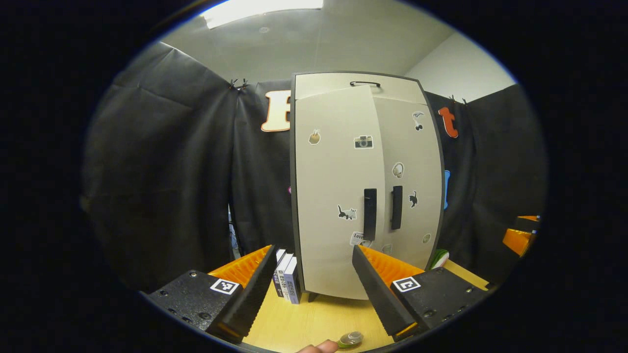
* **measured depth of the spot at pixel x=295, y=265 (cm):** 52.0
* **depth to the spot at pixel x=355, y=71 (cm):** 47.0
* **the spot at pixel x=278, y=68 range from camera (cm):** 153.9
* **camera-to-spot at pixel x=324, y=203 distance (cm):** 42.3
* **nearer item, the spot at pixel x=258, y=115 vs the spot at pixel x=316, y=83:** spot at pixel x=316, y=83
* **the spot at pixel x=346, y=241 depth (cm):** 40.3
